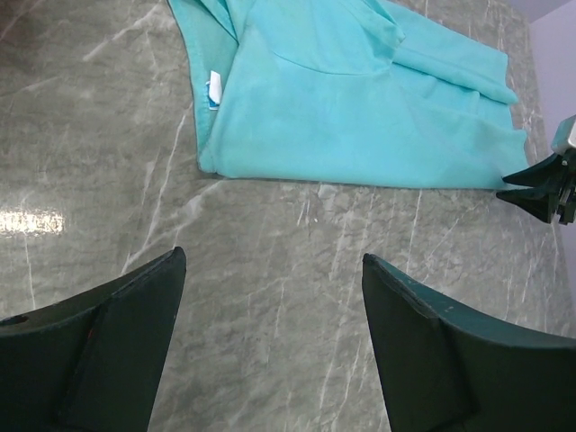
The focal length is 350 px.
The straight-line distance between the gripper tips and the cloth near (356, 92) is 29.8 cm.
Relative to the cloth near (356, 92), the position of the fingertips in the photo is lower.
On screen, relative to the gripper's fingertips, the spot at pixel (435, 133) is higher.
